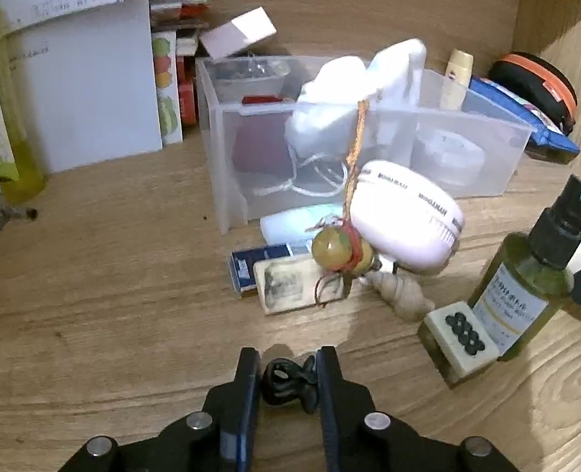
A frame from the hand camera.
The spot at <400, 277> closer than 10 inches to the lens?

Yes.

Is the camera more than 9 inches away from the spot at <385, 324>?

No.

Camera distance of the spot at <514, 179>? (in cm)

29.3 centimeters.

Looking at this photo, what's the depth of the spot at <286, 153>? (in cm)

17.6 centimeters.

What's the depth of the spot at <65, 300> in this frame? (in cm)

14.9 centimeters.

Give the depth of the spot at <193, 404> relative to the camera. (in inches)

4.5 inches.

